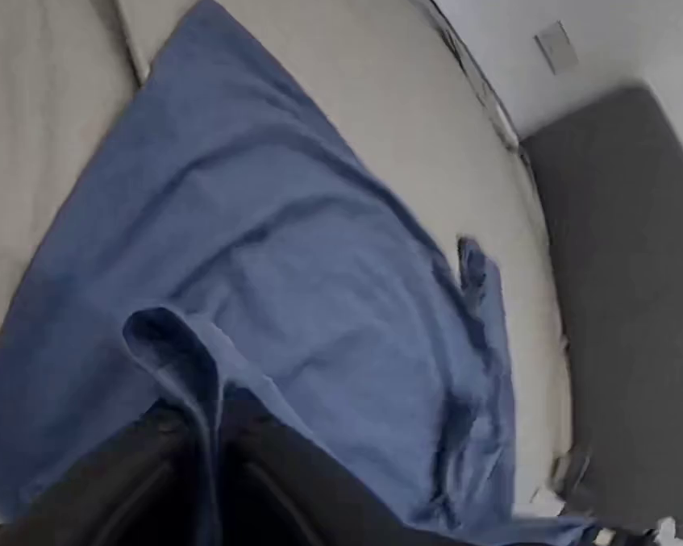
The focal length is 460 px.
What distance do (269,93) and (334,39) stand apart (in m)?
0.220

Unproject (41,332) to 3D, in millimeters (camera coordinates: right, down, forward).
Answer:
(-132, 32, 176)

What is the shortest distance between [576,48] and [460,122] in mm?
751

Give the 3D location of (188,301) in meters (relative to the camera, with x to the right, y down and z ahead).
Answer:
(-0.083, 0.017, 0.242)

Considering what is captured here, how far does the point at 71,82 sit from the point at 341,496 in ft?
0.833

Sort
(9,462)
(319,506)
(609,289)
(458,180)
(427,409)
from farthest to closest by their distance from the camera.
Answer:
(609,289) > (458,180) > (427,409) > (9,462) > (319,506)

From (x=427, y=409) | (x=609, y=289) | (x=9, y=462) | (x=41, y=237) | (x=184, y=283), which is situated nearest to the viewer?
(x=9, y=462)

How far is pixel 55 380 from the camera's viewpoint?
0.174 m

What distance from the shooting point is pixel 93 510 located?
2.44 inches

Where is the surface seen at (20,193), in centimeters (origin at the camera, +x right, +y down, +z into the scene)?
(-15.3, -3.5, 18.0)

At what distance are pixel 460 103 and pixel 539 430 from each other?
2.210 feet

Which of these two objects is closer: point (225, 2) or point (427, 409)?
point (225, 2)

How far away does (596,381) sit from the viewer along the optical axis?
3.421 feet

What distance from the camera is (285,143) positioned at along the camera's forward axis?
1.150 feet

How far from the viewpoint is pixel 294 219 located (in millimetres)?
340

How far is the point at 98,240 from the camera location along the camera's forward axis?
20.9 cm

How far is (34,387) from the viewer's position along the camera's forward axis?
16.6cm

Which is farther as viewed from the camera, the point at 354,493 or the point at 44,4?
the point at 44,4

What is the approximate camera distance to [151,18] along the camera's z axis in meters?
0.276

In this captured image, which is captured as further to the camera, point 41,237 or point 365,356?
point 365,356

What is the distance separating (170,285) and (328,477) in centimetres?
18.5

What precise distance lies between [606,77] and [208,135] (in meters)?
1.536

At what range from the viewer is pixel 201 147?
278 millimetres
